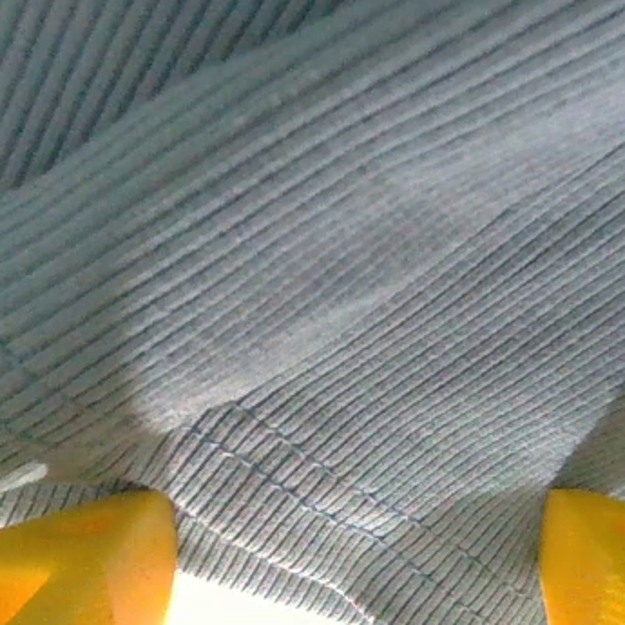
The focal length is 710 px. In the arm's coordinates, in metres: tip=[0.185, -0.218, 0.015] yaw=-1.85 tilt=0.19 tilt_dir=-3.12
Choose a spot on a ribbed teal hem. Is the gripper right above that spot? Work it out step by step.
Ribbed teal hem: pixel (334, 522)
Where the gripper would land: (355, 529)
Gap right in the image ≈ -0.002 m
Gap up in the image ≈ 0.005 m
Image right, in the arm's axes = (cos(yaw), sin(yaw)) = (cos(-1.85), sin(-1.85)) = (-0.276, -0.961)
Image up, in the arm's axes = (-sin(yaw), cos(yaw)) = (0.961, -0.276)
Move = gap right · image right + gap up · image up = -0.002 · (-0.276, -0.961) + 0.005 · (0.961, -0.276) = (0.005, 0.001) m
Goal = tip + move = (0.185, -0.218) + (0.005, 0.001) = (0.190, -0.217) m
Distance to move = √(0.005² + 0.001²) = 0.005 m
Lined up (within 0.02 m)? 0.005 < 0.02, so yes
